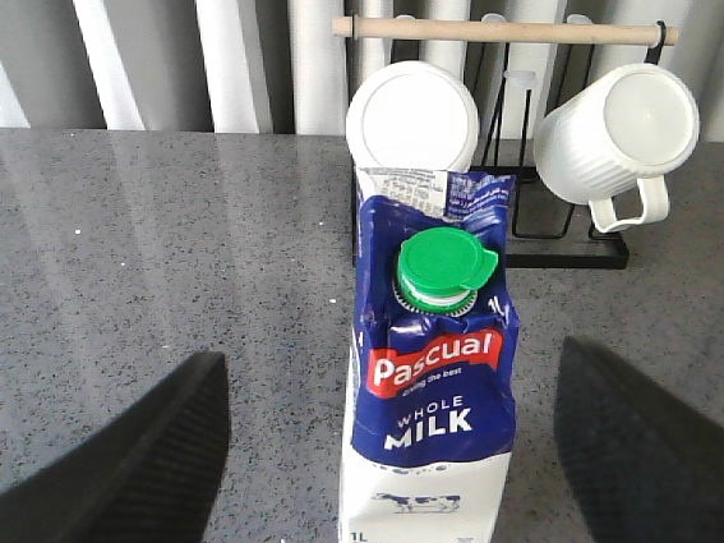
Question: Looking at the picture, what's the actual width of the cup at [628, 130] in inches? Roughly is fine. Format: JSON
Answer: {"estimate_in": 4}

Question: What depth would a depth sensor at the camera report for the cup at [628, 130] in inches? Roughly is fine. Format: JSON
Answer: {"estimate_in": 16}

